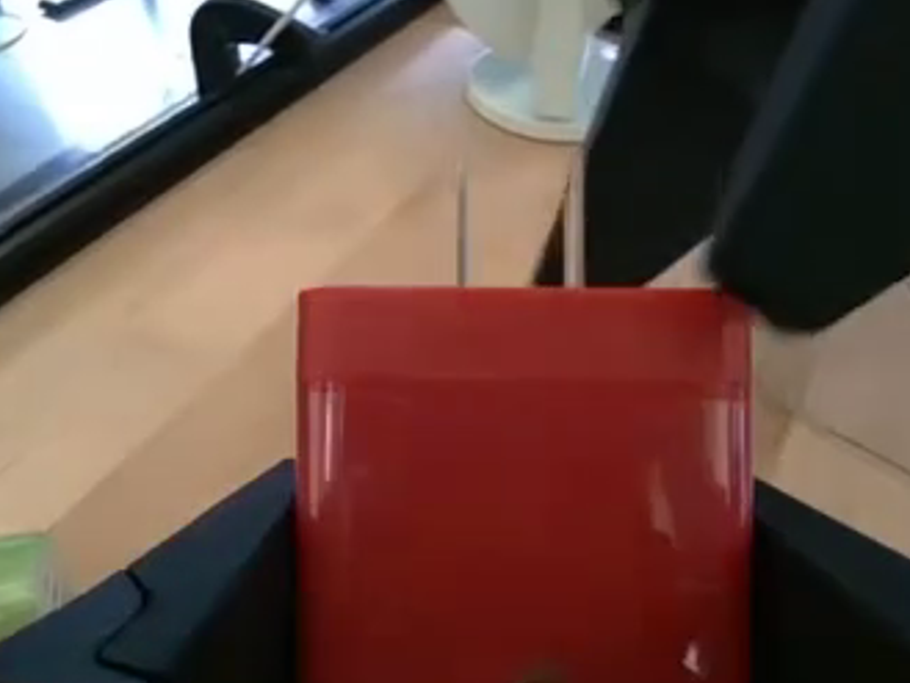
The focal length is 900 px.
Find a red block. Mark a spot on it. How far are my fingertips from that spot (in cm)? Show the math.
Where the fingertips would meet: at (503, 502), depth: about 11.0 cm
Red block: at (526, 449), depth: about 8.6 cm
Forward = object depth - fingertip depth = 8.6 - 11.0 = -2.4 cm
Right of the fingertips: about 0.0 cm
Down from the fingertips: about -0.9 cm
Straight-line distance = sqrt(forward^2 + right^2 + down^2) = sqrt((-2.4)^2 + 0.0^2 + (-0.9)^2) = 2.6 cm
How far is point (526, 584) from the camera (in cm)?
8.5
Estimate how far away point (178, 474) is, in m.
0.296
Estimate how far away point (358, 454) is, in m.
0.086
